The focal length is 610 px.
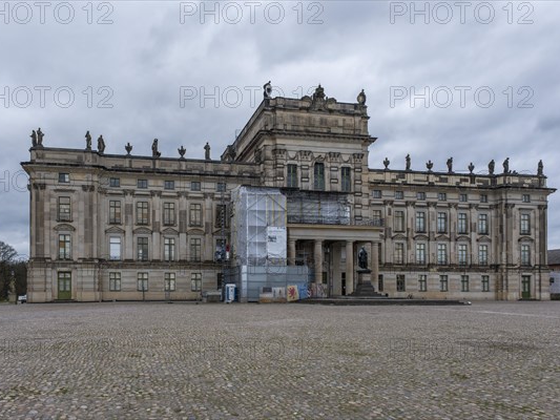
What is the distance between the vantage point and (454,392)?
34.5ft

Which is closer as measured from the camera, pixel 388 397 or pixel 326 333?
pixel 388 397

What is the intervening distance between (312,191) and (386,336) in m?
41.1

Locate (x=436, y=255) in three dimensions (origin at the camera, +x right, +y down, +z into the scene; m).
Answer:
(17.98, 5.25, 69.61)

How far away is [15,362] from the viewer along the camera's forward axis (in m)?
13.7

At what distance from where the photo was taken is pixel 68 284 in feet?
186

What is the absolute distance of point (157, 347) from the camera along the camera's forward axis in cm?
1644

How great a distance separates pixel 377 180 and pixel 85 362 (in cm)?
5728

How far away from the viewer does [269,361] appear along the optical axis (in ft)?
44.7

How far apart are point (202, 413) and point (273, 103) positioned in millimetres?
53755

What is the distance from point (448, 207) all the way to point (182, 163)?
31097 millimetres

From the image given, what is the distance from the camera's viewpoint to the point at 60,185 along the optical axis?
57.3 meters

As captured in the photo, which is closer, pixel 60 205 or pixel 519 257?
pixel 60 205

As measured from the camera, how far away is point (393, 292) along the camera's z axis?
6763 centimetres

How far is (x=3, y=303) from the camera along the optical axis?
60.2 metres

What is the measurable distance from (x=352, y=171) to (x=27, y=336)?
46.4 metres

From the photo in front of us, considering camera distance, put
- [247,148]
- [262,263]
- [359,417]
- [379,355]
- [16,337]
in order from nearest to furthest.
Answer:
[359,417] → [379,355] → [16,337] → [262,263] → [247,148]

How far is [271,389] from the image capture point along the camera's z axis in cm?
1065

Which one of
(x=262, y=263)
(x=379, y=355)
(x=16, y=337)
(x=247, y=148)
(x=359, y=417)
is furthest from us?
(x=247, y=148)

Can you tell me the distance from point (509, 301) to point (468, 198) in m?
13.3

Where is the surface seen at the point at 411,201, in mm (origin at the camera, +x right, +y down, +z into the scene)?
(14986, -1020, 69186)

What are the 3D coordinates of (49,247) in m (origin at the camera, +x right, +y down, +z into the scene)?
(-21.43, 3.47, 56.62)

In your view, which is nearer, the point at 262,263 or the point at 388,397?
the point at 388,397
